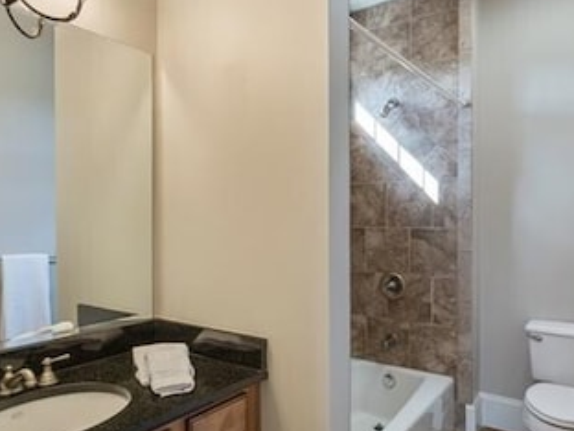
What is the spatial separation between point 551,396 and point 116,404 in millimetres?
2078

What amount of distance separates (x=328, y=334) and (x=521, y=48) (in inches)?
91.6

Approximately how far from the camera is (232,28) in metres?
1.67

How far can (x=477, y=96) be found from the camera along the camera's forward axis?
2.87 meters

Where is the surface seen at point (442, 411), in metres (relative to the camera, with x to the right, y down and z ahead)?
(0.89, 1.12, 2.63)

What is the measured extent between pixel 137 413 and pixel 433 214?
2.15 m

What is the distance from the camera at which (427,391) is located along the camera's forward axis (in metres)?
2.62

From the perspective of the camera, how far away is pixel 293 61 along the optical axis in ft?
4.98

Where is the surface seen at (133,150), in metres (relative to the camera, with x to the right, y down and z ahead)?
(-0.62, -0.26, 1.85)

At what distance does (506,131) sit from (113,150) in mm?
2297

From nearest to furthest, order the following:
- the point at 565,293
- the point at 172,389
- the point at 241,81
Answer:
the point at 172,389 < the point at 241,81 < the point at 565,293

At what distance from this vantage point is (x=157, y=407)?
1.28m

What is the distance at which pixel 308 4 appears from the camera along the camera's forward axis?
149cm

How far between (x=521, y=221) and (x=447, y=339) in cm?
84

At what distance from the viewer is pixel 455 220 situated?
2789 mm

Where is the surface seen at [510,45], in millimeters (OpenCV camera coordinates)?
(1377, -1050, 2837)

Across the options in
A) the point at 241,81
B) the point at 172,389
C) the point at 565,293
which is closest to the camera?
the point at 172,389

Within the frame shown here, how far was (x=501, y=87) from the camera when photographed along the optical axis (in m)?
2.86

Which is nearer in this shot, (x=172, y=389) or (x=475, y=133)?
(x=172, y=389)

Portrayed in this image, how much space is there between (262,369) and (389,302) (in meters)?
1.60

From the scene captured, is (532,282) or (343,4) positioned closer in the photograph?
(343,4)

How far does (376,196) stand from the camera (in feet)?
10.0

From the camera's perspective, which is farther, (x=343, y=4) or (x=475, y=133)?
(x=475, y=133)
